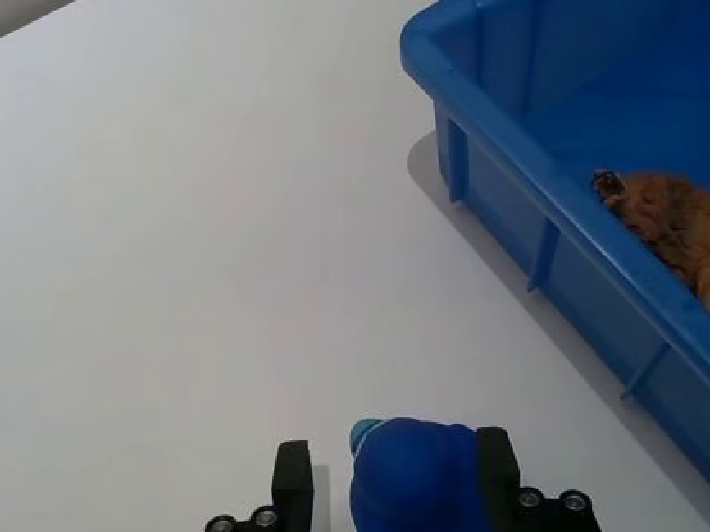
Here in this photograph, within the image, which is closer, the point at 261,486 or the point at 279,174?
the point at 261,486

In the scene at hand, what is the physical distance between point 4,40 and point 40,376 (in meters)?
0.180

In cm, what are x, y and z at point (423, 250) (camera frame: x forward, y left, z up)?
(23.2, -2.5, 0.6)

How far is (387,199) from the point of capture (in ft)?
0.797

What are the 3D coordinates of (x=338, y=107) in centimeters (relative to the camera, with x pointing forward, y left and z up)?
(26.7, 0.7, 6.6)

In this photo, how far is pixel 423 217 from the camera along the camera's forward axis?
9.36 inches

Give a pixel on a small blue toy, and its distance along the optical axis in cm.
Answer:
[418,496], 15.2 cm

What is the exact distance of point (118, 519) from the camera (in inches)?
7.91

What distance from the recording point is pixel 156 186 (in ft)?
0.845

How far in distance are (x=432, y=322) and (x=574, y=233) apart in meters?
0.077

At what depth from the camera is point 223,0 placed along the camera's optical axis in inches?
12.07

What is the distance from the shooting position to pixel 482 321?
21.7 centimetres

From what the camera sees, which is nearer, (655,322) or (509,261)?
(655,322)

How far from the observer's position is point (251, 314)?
228 millimetres

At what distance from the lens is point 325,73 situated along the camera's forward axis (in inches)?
10.93

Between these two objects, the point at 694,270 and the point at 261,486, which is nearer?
the point at 694,270

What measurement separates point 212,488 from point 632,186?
0.528 ft

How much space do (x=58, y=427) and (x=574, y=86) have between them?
22.3cm
